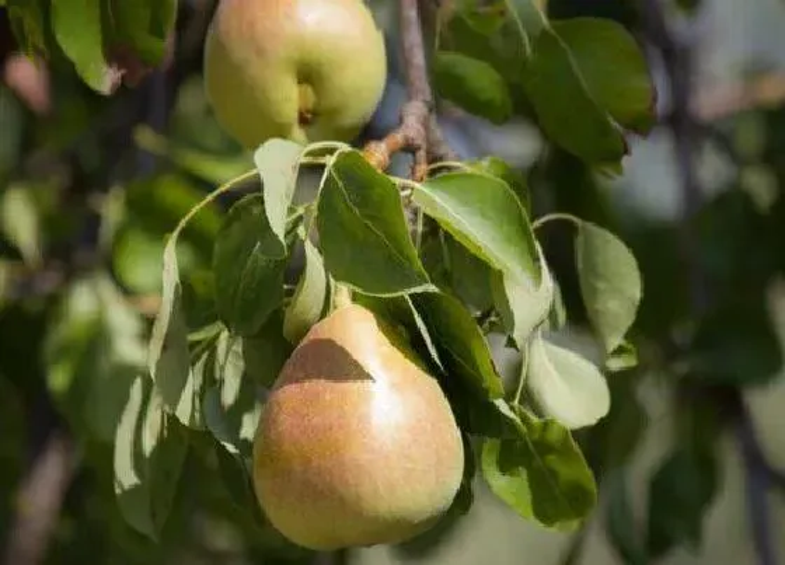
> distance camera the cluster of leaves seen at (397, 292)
roughly 93.0cm
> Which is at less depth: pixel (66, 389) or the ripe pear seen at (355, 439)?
the ripe pear seen at (355, 439)
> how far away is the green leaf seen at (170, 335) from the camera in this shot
roughly 98.9cm
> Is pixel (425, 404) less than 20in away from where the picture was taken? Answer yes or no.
no
